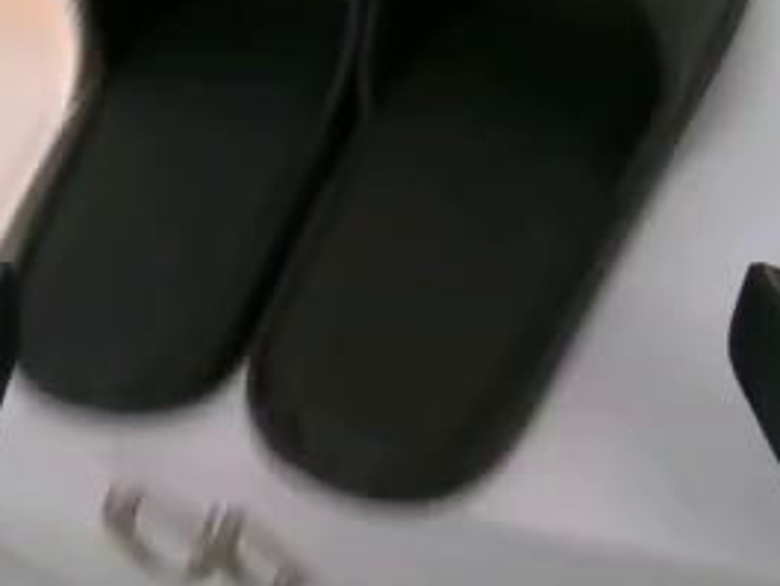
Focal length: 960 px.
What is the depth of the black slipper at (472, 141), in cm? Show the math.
Real size: about 9.5 cm
Edge pixels: (361, 81), (625, 224)
Apparent size = sqrt((625 - 361)^2 + (224 - 81)^2) = 300 px
Depth = focal length * real size / apparent size = 960 * 9.5 / 300 = 30.4 cm
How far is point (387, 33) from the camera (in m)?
0.307
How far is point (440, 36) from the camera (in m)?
0.315
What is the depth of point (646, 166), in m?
0.287
